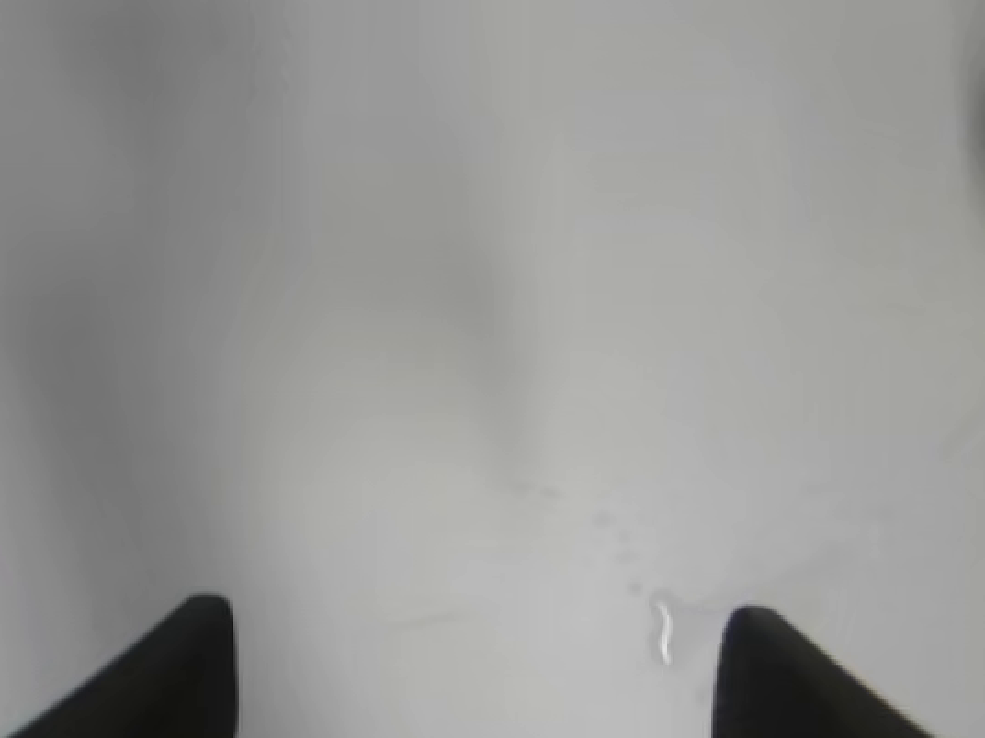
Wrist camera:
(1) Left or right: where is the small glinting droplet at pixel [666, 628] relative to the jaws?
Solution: right
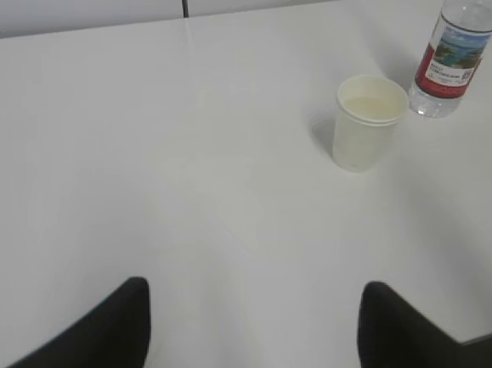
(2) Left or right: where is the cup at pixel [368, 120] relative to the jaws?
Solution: right
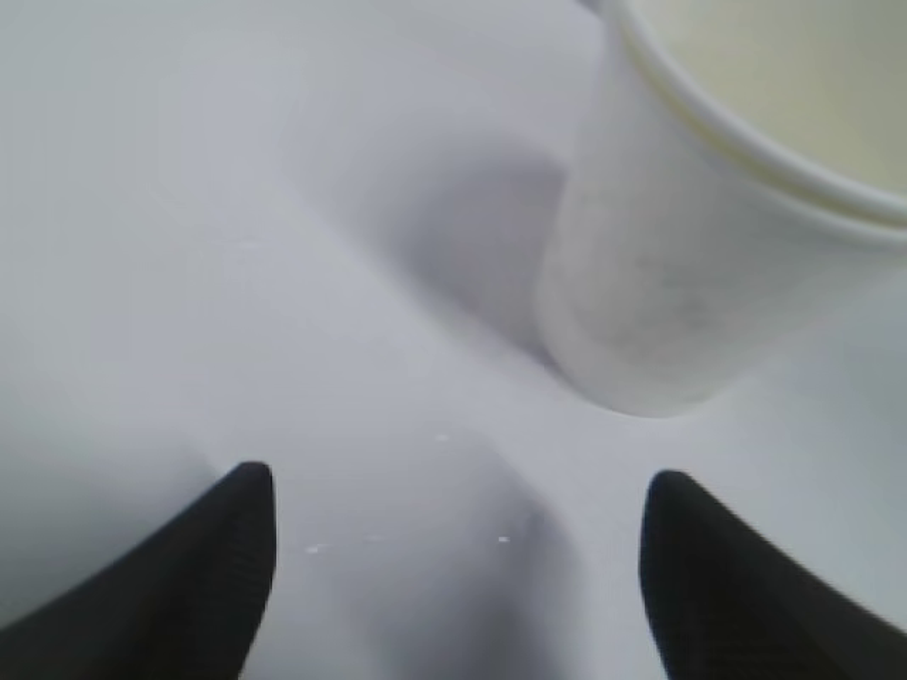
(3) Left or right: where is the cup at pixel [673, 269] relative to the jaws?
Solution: right
